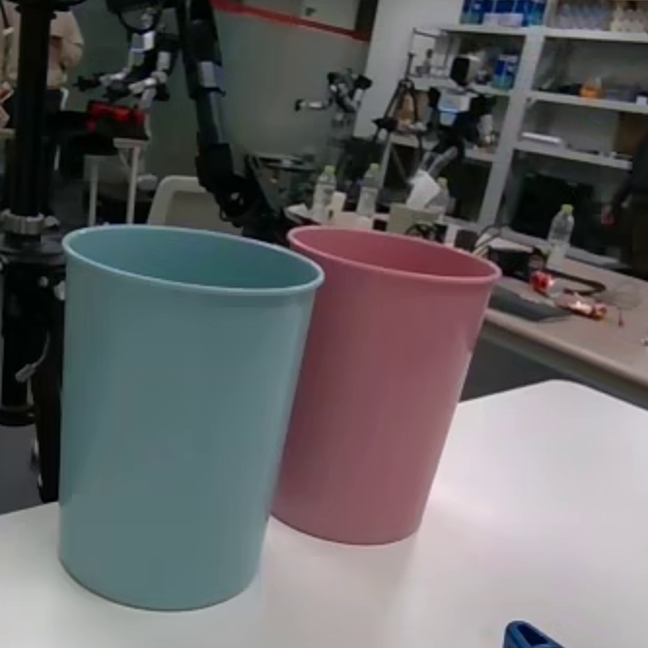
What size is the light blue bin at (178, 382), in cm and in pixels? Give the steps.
Actual size ≈ 26.6 cm
Edge pixels: (187, 608), (194, 231)
Apparent size = √((194 - 187)² + (608 - 231)²) = 377 px
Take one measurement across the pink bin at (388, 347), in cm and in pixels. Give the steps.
Actual size ≈ 26.5 cm
Edge pixels: (363, 544), (396, 237)
Apparent size = √((396 - 363)² + (544 - 237)²) = 309 px
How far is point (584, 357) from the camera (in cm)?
160.7
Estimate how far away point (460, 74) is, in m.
5.84
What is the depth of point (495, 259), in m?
2.29
